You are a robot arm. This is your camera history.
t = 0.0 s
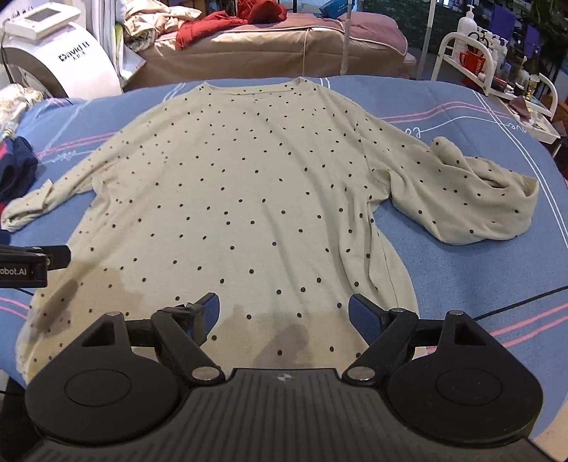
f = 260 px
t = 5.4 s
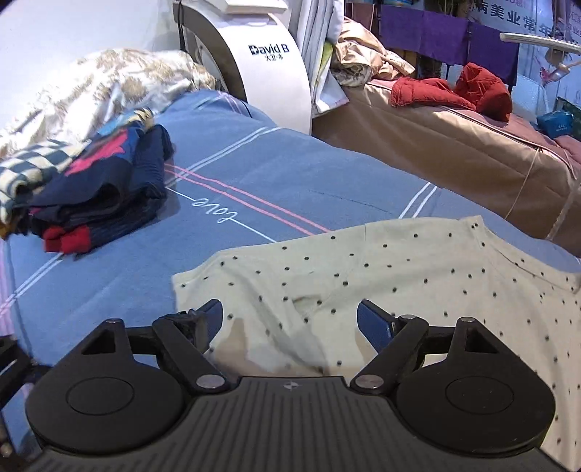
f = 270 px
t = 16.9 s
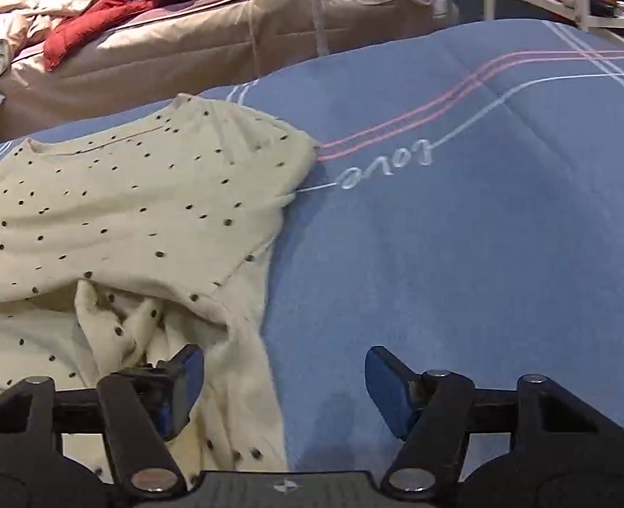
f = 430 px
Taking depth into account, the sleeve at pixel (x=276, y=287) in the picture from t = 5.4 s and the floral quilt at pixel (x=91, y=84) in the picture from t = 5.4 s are 70.2 cm apart.
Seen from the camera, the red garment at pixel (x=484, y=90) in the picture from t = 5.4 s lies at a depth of 69.5 cm.
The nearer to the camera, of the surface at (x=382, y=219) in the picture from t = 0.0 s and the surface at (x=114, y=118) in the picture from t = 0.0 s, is the surface at (x=382, y=219) in the picture from t = 0.0 s.
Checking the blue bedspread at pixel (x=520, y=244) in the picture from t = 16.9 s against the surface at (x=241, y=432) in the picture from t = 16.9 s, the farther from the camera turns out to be the blue bedspread at pixel (x=520, y=244) in the picture from t = 16.9 s.
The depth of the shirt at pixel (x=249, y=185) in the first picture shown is 30.3 cm.
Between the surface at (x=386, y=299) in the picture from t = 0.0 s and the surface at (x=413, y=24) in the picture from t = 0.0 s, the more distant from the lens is the surface at (x=413, y=24) in the picture from t = 0.0 s.
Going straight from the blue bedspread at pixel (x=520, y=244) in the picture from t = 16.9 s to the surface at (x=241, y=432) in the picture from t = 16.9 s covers 15.1 cm.
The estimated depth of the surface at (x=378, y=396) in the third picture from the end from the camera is 4.7 cm.
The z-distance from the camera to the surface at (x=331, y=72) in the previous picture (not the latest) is 93.5 cm.
